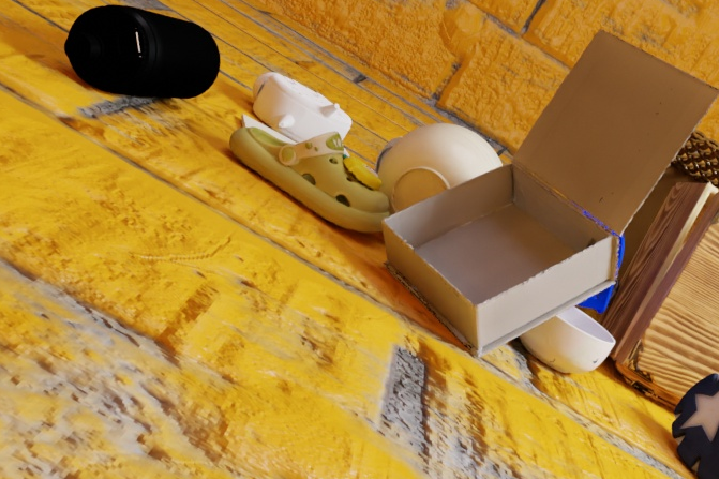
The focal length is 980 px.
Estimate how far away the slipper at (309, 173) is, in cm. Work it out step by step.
Edge pixels: (237, 129), (381, 230)
Physical size across the line of sight ≈ 18.3 cm
Size in the image = √((381 - 237)² + (230 - 129)²) = 176 px
Distance from the camera = focal length · physical size / size in the image = 980 · 18.3 / 176 = 101.9 cm
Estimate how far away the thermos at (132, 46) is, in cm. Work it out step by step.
Edge pixels: (63, 44), (220, 64)
Physical size across the line of sight ≈ 16.0 cm
Size in the image = √((220 - 63)² + (64 - 44)²) = 158 px
Distance from the camera = focal length · physical size / size in the image = 980 · 16.0 / 158 = 99.2 cm
